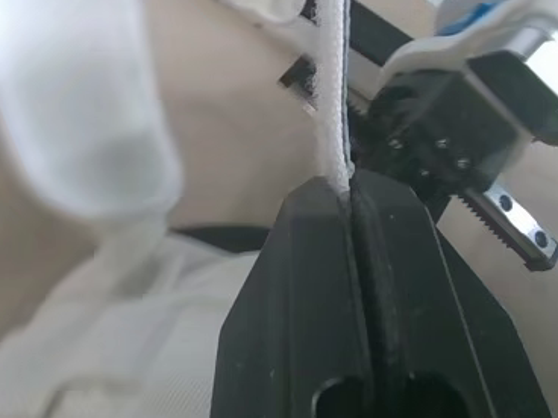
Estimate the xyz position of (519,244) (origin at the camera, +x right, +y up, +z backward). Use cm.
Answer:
(8.7, -1.3, -21.6)

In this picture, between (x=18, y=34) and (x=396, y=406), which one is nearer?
(x=396, y=406)

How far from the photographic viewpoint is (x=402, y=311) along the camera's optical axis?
63 mm

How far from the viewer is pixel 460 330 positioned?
62mm

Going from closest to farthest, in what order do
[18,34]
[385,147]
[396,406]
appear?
[396,406] → [18,34] → [385,147]

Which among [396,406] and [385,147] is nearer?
[396,406]

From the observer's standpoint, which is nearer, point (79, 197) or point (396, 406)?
point (396, 406)

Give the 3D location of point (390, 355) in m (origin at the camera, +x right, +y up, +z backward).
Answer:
(0.011, -0.015, -0.061)

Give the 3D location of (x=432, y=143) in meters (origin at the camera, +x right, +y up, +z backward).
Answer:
(0.055, 0.024, -0.210)

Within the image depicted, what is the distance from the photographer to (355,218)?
0.257ft

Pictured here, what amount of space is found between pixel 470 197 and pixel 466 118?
0.094 ft

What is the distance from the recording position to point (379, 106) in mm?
229

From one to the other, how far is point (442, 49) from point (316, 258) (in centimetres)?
16.4

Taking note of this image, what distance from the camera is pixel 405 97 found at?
21.9 centimetres

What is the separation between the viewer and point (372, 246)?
7.1 centimetres

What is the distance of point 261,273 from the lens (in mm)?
71

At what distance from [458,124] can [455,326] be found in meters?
0.16

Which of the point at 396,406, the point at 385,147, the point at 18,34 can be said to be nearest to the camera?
the point at 396,406

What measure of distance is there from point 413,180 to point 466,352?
0.16 m

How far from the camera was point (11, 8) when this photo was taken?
154mm

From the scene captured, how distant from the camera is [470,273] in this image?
6.9 centimetres

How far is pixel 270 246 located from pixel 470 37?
151 mm
